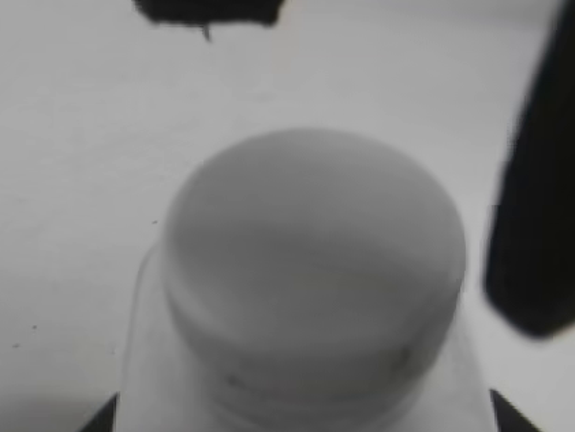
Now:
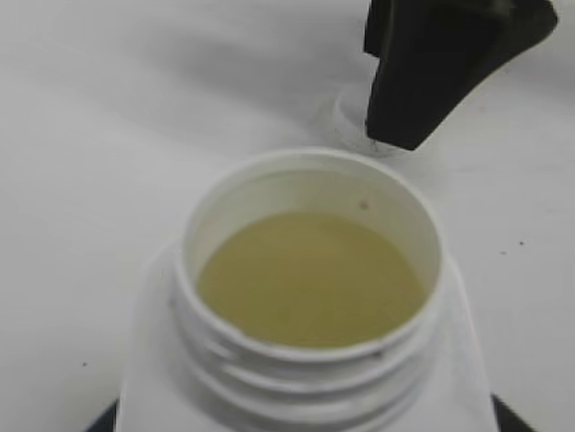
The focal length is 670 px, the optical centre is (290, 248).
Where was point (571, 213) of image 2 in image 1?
[212, 152]
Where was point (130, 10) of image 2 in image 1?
out of view
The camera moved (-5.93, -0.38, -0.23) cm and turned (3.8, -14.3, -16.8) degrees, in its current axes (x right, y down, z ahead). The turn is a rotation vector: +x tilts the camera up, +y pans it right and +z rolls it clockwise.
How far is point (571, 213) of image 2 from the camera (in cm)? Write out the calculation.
Same point in image 1: (212, 152)
Lens distortion: small
Without the rotation = (212, 152) rotated by (-3.8, 14.3, 16.8) degrees = (402, 202)
Shift in x = 402 - 571 = -169 px
Pixels from centre = 402 - 290 = 112 px
Depth = (focal length × move right - pixels from centre × move ahead) / shift = (670 × (-5.93) - 112 × (-0.23)) / (-169) = (-3973.1 - (-25.76)) / (-169) = -3947.34 / (-169) = 23.4 cm
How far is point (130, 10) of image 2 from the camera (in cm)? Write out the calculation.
Same point in image 1: out of view, so can't triangulate
Depth by eye ≈ 31.8 cm
